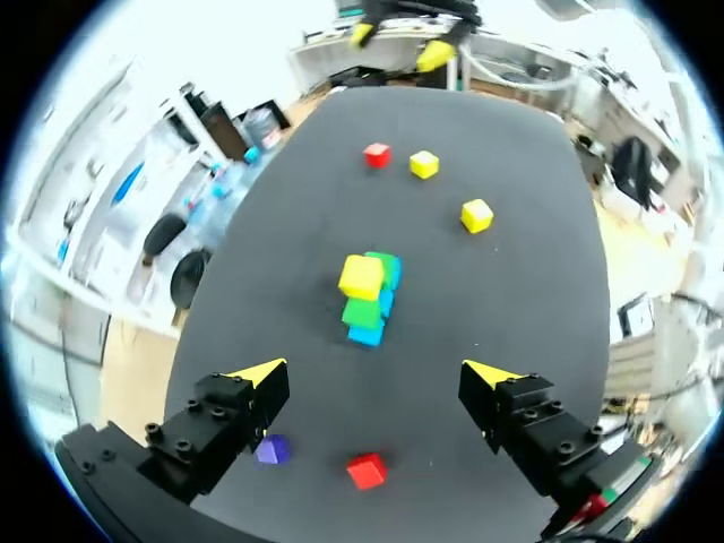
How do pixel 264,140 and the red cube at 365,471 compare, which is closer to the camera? The red cube at 365,471
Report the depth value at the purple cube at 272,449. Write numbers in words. Twenty-one centimetres
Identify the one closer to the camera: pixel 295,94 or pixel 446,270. Pixel 446,270
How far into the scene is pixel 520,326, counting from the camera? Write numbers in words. Twenty-five centimetres
